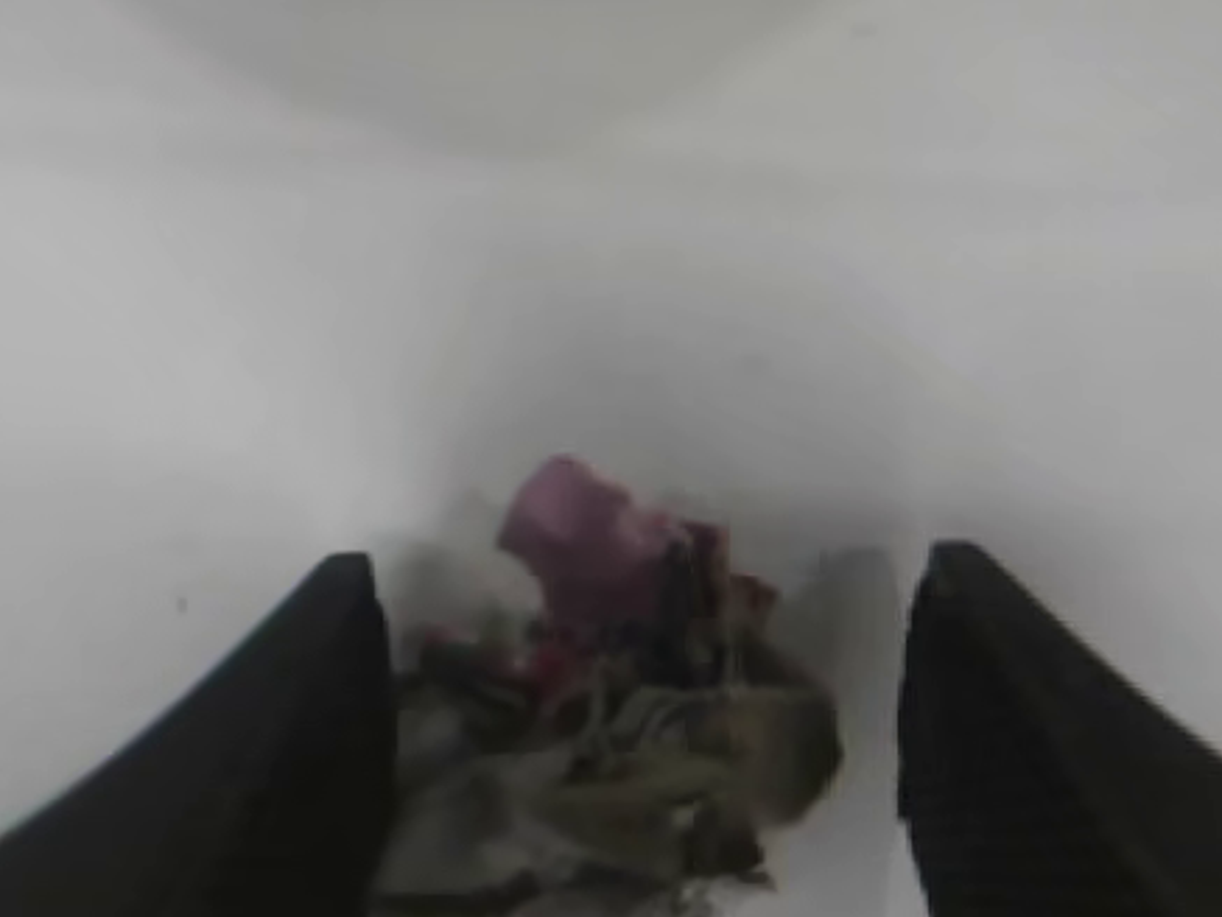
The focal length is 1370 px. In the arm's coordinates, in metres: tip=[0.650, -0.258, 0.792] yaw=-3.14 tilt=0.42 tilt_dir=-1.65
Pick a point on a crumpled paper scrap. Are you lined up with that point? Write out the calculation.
Crumpled paper scrap: pixel (591, 759)
Going straight down, the gripper lands at: (640, 585)
Offset right in the picture ~ -0.005 m
Offset up in the picture ~ -0.012 m
Picture right, in the arm's axes = (cos(yaw), sin(yaw)) = (cos(-3.14), sin(-3.14)) = (-1.000, -0.002)
Picture up, in the arm's axes = (-sin(yaw), cos(yaw)) = (0.002, -1.000)
Move = offset right * picture right + offset up * picture up = -0.005 * (-1.000, -0.002) + (-0.012) * (0.002, -1.000) = (0.005, 0.012) m
Target = tip + move = (0.650, -0.258) + (0.005, 0.012) = (0.655, -0.246) m
Distance to move = sqrt(0.005**2 + 0.012**2) = 0.013 m
Lined up (within 0.02 m)? 0.013 < 0.02, so yes
